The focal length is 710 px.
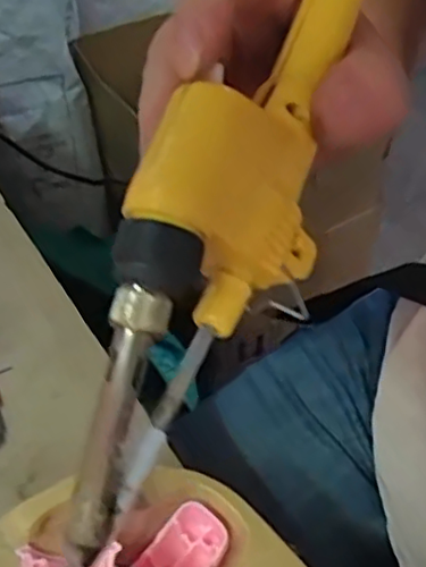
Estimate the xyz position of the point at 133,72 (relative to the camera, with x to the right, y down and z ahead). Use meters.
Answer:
(-0.097, -0.261, 0.884)

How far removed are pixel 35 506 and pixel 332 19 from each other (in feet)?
0.540

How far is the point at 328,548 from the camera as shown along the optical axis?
1.148ft

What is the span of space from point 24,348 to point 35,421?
0.038 m

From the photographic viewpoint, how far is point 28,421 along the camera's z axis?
0.983 feet

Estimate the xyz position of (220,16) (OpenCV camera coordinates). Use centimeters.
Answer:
(0.2, -6.1, 16.2)

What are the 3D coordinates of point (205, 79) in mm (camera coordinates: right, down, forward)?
(-2, -46, 161)

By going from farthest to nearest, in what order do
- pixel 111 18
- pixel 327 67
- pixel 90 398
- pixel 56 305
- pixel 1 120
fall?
pixel 111 18
pixel 1 120
pixel 56 305
pixel 90 398
pixel 327 67

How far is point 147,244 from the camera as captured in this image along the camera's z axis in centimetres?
14.9

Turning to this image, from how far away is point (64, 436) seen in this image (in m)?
0.296

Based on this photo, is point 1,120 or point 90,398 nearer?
point 90,398

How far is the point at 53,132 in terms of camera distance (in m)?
0.859

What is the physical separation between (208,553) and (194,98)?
153 millimetres

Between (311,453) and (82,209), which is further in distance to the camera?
(82,209)

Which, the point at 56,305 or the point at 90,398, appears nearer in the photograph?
the point at 90,398

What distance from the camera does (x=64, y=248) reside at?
0.858 m

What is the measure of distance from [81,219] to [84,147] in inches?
3.48

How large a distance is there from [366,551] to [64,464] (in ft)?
0.526

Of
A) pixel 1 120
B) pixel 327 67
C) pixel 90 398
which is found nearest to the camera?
pixel 327 67

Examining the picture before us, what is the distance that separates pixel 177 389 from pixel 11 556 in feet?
0.289

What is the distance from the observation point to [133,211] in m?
0.152

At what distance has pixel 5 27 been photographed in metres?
0.777

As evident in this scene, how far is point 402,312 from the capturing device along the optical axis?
0.368 metres
